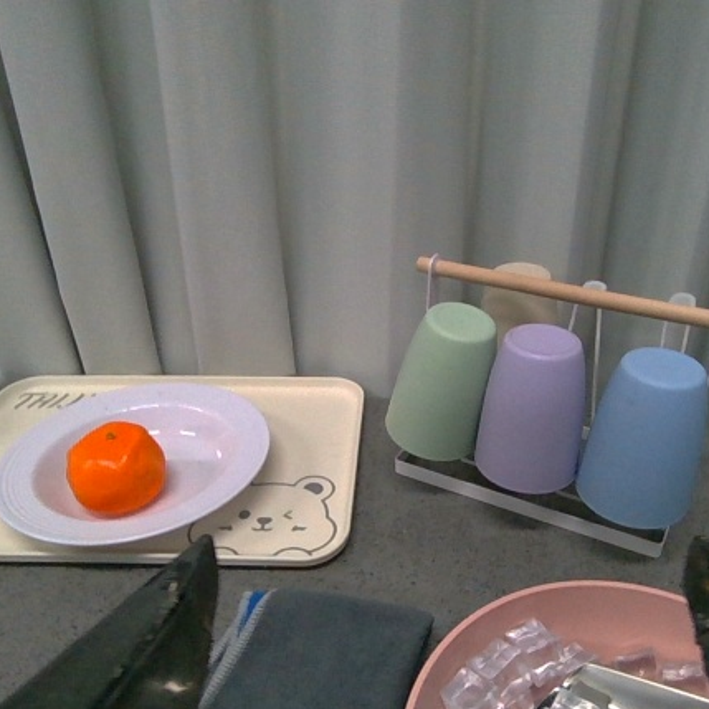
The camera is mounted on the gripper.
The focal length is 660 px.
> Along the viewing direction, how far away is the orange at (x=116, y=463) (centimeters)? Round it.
50
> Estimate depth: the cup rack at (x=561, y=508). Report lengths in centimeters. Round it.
52
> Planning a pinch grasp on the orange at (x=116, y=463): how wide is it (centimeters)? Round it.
7
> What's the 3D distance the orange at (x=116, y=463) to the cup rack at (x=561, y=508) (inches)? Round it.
14
